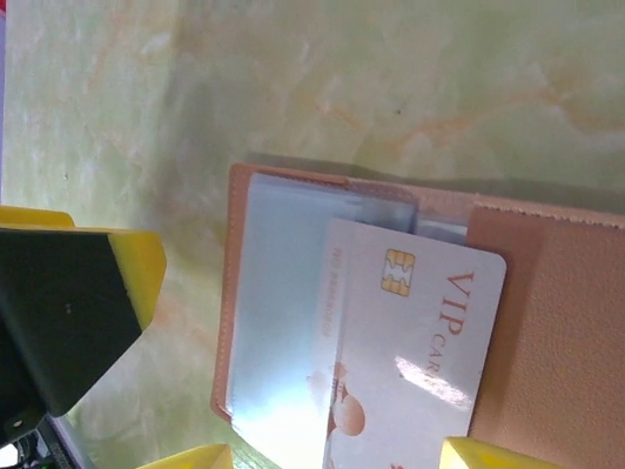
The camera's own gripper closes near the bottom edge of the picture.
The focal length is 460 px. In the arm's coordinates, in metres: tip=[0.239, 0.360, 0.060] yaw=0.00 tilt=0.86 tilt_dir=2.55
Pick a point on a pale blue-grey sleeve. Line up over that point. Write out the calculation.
Pale blue-grey sleeve: pixel (277, 295)
Where the gripper would land: (439, 417)
Error right in the picture ≈ -0.064 m
Error up in the picture ≈ 0.033 m
Picture right, in the arm's axes = (cos(yaw), sin(yaw)) = (cos(0.00), sin(0.00)) = (1.000, 0.000)
Picture up, in the arm's axes = (-sin(yaw), cos(yaw)) = (0.000, 1.000)
Move = error right × picture right + error up × picture up = -0.064 × (1.000, 0.000) + 0.033 × (0.000, 1.000) = (-0.064, 0.033) m
Target = tip + move = (0.239, 0.360) + (-0.064, 0.033) = (0.175, 0.393) m
Distance to move = √((-0.064)² + 0.033²) = 0.072 m
Lined up to begin with (within 0.02 m)? 0.072 ≥ 0.02, so no
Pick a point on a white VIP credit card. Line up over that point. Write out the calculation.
White VIP credit card: pixel (412, 376)
Where the gripper would land: (439, 417)
Error right in the picture ≈ -0.008 m
Error up in the picture ≈ 0.010 m
Picture right, in the arm's axes = (cos(yaw), sin(yaw)) = (cos(0.00), sin(0.00)) = (1.000, 0.000)
Picture up, in the arm's axes = (-sin(yaw), cos(yaw)) = (0.000, 1.000)
Move = error right × picture right + error up × picture up = -0.008 × (1.000, 0.000) + 0.010 × (0.000, 1.000) = (-0.008, 0.010) m
Target = tip + move = (0.239, 0.360) + (-0.008, 0.010) = (0.231, 0.370) m
Distance to move = √((-0.008)² + 0.010²) = 0.013 m
Lined up to begin with (within 0.02 m)? 0.013 < 0.02, so yes
